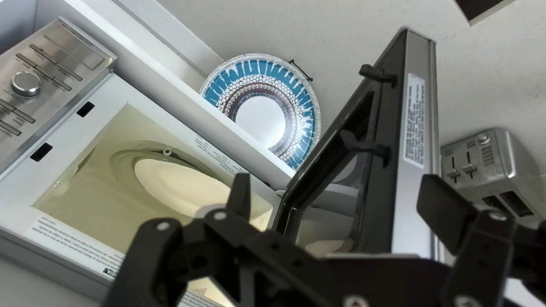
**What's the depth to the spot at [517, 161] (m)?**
Approx. 0.906 m

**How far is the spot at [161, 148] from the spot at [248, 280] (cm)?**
Approx. 50.4 cm

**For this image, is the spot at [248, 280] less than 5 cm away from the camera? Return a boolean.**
False

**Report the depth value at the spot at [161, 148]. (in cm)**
Approx. 55.8 cm

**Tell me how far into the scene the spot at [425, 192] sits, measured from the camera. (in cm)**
Approx. 15.4 cm

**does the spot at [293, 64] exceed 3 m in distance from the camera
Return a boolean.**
False

